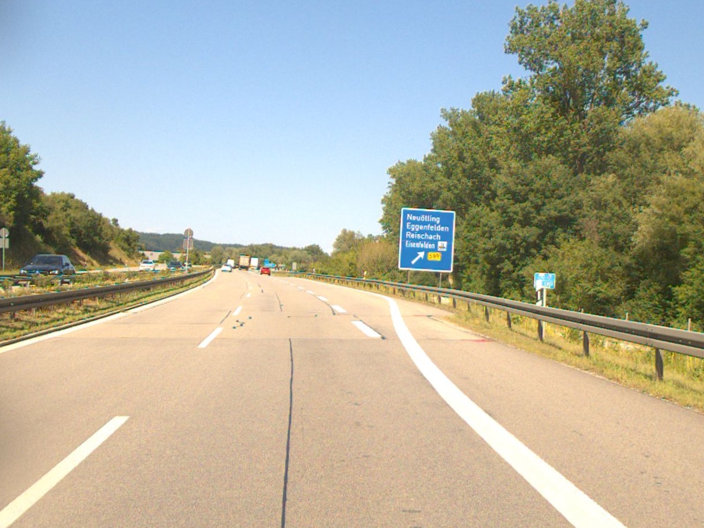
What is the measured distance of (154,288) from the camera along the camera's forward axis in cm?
4892

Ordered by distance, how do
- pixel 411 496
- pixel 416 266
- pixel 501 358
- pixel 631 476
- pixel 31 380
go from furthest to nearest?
1. pixel 416 266
2. pixel 501 358
3. pixel 31 380
4. pixel 631 476
5. pixel 411 496

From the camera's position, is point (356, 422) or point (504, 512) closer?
point (504, 512)

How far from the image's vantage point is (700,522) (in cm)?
600

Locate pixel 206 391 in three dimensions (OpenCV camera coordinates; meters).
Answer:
(-1.81, 1.51, 12.30)

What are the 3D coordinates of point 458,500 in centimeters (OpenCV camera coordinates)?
(71, 150, 664)

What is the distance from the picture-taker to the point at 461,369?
15.2 meters

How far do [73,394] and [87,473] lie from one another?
15.7 ft

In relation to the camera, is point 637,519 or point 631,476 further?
point 631,476

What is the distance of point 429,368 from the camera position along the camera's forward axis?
15.3 m

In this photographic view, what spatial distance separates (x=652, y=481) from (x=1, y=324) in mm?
17426

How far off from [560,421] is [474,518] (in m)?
4.06

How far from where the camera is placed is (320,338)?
2097cm

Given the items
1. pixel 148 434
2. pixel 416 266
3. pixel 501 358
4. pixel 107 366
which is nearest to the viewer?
pixel 148 434

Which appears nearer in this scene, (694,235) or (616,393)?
(616,393)

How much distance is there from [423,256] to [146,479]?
57.0 metres

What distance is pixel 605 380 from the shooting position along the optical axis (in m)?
13.7

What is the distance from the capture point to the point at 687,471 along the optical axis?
7.65m

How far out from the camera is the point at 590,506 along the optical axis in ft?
21.2

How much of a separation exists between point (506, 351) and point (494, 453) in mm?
10570

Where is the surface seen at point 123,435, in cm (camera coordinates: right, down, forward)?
(-210, 150, 907)

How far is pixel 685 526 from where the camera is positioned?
19.8ft

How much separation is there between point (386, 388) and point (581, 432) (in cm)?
372
